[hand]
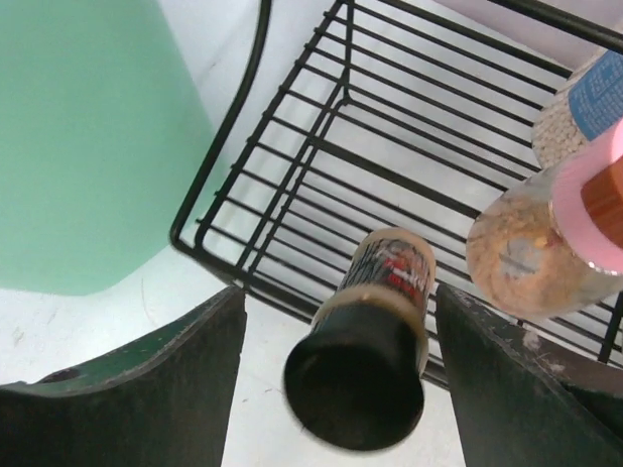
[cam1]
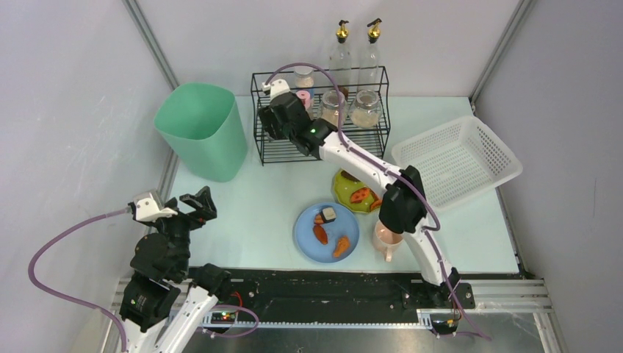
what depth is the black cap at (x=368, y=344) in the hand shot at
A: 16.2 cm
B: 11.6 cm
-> B: 11.6 cm
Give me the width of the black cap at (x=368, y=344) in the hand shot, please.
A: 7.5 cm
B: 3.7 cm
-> B: 3.7 cm
